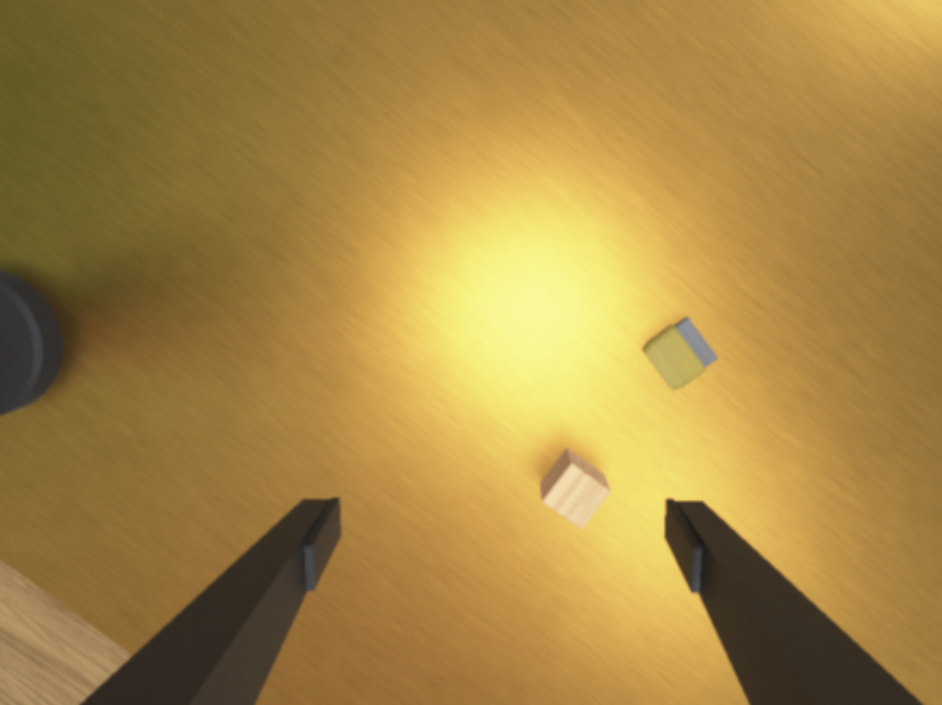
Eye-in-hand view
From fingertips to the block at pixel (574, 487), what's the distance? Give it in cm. 22.4
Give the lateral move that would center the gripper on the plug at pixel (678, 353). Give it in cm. right 10.3
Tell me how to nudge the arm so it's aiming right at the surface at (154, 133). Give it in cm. left 20.4 and up 11.8
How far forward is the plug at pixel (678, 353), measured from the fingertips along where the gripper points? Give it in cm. 22.5
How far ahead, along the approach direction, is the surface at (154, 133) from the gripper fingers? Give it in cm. 24.3
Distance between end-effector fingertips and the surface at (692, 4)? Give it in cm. 32.4
